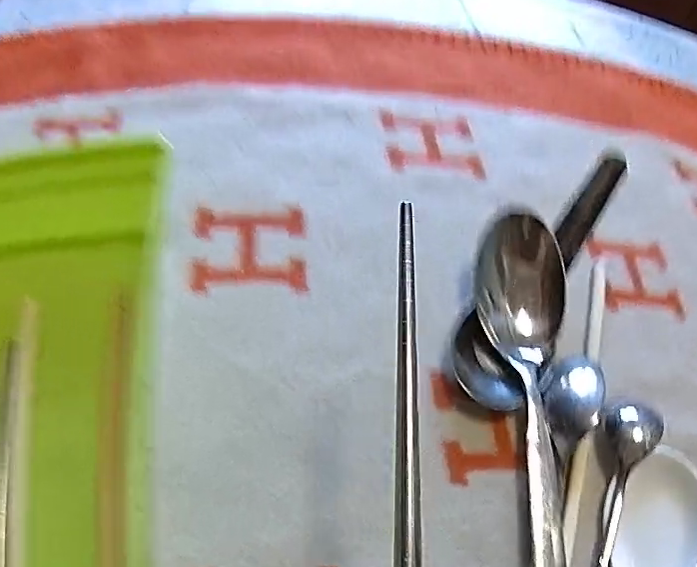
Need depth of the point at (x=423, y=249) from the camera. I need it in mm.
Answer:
about 259 mm
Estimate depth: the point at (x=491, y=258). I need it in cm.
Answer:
about 23.5 cm
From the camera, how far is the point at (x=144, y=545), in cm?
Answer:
about 17.7 cm
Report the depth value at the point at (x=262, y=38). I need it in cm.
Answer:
about 34.1 cm
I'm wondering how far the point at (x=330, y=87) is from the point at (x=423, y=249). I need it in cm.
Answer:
about 11.6 cm
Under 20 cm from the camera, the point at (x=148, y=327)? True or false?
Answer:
true
